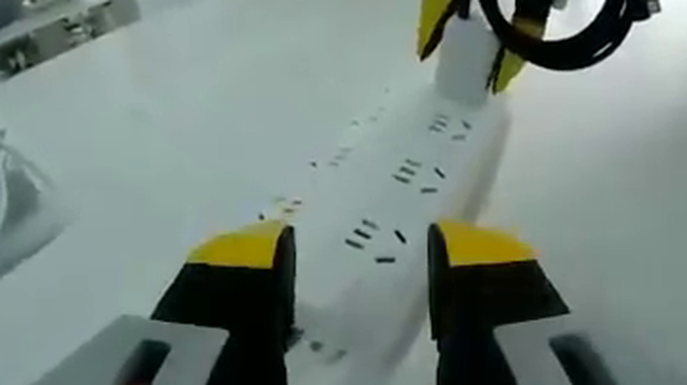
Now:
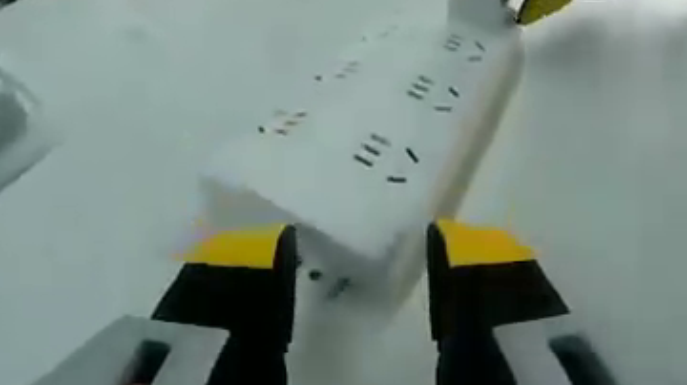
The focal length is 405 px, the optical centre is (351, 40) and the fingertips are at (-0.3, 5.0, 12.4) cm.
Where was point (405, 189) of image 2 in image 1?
[394, 268]
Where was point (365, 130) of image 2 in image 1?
[357, 215]
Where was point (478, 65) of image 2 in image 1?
[463, 144]
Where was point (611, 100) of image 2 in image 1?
[599, 155]
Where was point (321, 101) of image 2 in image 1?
[316, 188]
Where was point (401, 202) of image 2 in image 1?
[391, 279]
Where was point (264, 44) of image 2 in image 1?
[262, 127]
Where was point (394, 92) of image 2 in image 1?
[383, 177]
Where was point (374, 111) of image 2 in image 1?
[365, 196]
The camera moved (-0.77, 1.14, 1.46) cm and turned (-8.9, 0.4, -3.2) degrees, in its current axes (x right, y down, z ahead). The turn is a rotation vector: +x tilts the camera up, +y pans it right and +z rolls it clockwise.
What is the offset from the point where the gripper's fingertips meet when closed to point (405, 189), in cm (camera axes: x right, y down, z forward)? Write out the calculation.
Match in image 1: (394, 268)
Lens distortion: large, but it mostly cancels out here
Corrected for the turn = (394, 268) rotated by (8.9, -0.4, 3.2) degrees = (378, 193)
Shift in x = 378 - 405 = -27 px
Pixels from centre = 378 - 351 = 27 px
Depth = (focal length · move right - pixels from centre · move ahead) / shift = (405 · (-0.77) - 27 · 1.46) / (-27) = (-311.85 - 39.42) / (-27) = -351.27 / (-27) = 13.0 cm
Right of the camera ≈ 1.8 cm
Down from the camera ≈ 5.1 cm
Offset = (right, down, depth) - fingertips = (1.8, 5.1, 13.0) - (-0.3, 5.0, 12.4) = (2.1, 0.1, 0.6) cm
Between the fingers? maybe
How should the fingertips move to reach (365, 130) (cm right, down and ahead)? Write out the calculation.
Match in image 1: (357, 215)
Lens distortion: small
Corrected for the turn = (357, 215) rotated by (8.9, -0.4, 3.2) degrees = (346, 145)
Shift in x = 346 - 365 = -19 px
Pixels from centre = 346 - 351 = -5 px
Depth = (focal length · move right - pixels from centre · move ahead) / shift = (405 · (-0.77) - (-5) · 1.46) / (-19) = (-311.85 - (-7.3)) / (-19) = -304.55 / (-19) = 16.0 cm
Right of the camera = (x - centre x) · depth / focal length = (365 - 351) · 16.0 / 405 = 0.6 cm
Down from the camera = (y - centre y) · depth / focal length = (130 - 40) · 16.0 / 405 = 3.6 cm
Offset = (right, down, depth) - fingertips = (0.6, 3.6, 16.0) - (-0.3, 5.0, 12.4) = (0.9, -1.4, 3.6) cm
Between the fingers? no
